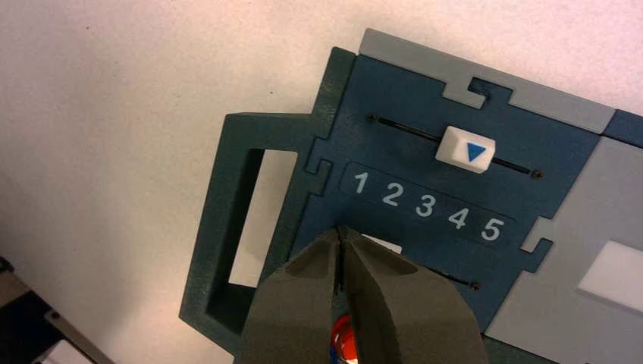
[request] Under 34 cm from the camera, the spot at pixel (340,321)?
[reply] Yes.
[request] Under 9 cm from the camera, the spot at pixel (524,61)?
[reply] No.
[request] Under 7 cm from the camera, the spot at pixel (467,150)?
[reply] No.
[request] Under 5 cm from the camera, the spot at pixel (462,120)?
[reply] No.
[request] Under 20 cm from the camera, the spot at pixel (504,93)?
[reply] Yes.
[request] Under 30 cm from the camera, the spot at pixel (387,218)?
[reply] Yes.
